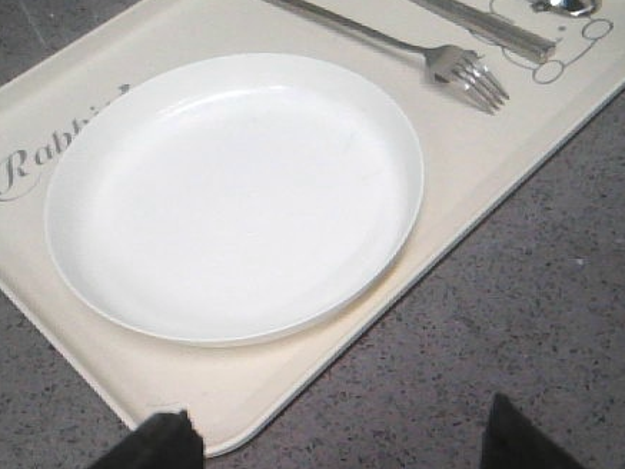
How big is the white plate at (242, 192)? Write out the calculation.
Actual size ≈ 18.1 cm
Edge pixels: (46, 219), (422, 179)
Size in the image = √((422 − 46)² + (219 − 179)²) = 378 px
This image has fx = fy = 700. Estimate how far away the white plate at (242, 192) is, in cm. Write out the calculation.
Depth = focal length × actual size / size in the image = 700 × 18.1 / 378 = 33.5 cm
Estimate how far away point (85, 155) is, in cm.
36.5
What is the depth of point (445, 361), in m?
0.30
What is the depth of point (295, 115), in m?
0.39
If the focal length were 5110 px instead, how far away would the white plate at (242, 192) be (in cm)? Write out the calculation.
Depth = focal length × actual size / size in the image = 5110 × 18.1 / 378 = 244.7 cm
